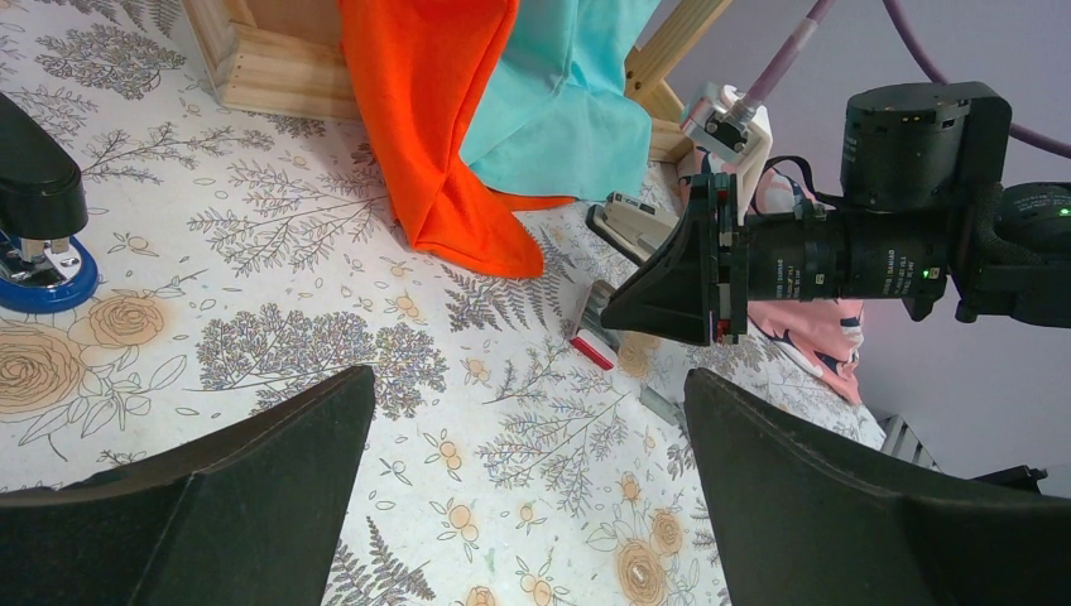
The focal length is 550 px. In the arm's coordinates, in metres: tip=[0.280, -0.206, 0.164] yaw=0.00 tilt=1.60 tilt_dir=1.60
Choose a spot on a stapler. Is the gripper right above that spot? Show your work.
Stapler: pixel (49, 277)
Spot straight below the gripper: (340, 541)
Gap right in the picture: about -0.148 m
Gap up in the picture: about 0.073 m
Picture right, in the arm's axes = (cos(yaw), sin(yaw)) = (cos(0.00), sin(0.00)) = (1.000, 0.000)
Picture up, in the arm's axes = (-sin(yaw), cos(yaw)) = (0.000, 1.000)
Move = gap right * picture right + gap up * picture up = -0.148 * (1.000, 0.000) + 0.073 * (0.000, 1.000) = (-0.148, 0.073) m
New position = tip + move = (0.280, -0.206) + (-0.148, 0.073) = (0.132, -0.133) m
Length of the move = sqrt((-0.148)^2 + 0.073^2) = 0.165 m
Lined up (within 0.02 m)? 0.165 >= 0.02, so no
